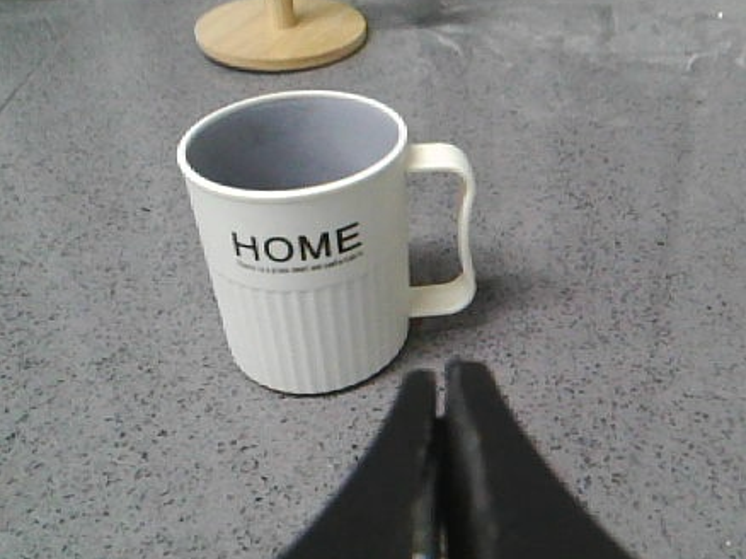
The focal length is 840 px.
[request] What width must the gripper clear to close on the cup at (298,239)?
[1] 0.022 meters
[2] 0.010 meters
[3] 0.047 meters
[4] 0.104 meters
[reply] [4] 0.104 meters
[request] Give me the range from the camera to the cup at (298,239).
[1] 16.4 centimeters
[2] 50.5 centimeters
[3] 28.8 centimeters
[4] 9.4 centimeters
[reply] [3] 28.8 centimeters
